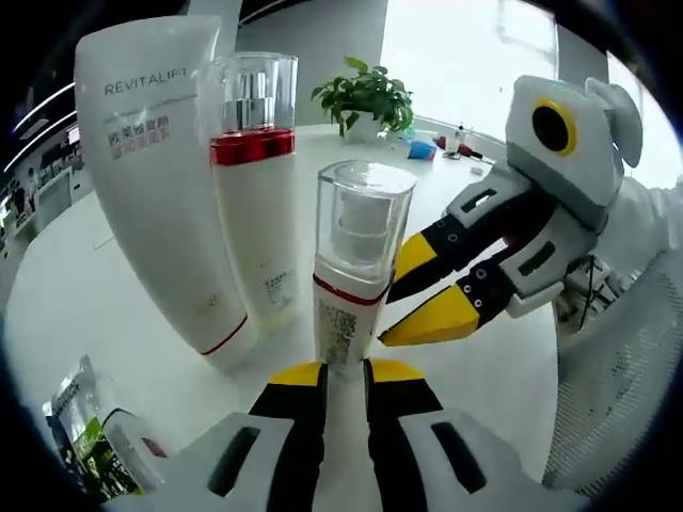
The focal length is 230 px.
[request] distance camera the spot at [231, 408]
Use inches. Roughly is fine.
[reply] Depth: 4 in.
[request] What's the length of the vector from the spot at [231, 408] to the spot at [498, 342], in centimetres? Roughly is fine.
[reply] That's roughly 21 cm.
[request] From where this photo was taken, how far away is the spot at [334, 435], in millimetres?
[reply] Somewhere near 100 mm.
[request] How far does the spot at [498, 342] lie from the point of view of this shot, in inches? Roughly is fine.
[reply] 6 in, roughly.
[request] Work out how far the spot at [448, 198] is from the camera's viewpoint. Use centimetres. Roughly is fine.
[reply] Maybe 41 cm.
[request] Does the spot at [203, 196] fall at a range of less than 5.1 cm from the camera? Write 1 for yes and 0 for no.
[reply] 0
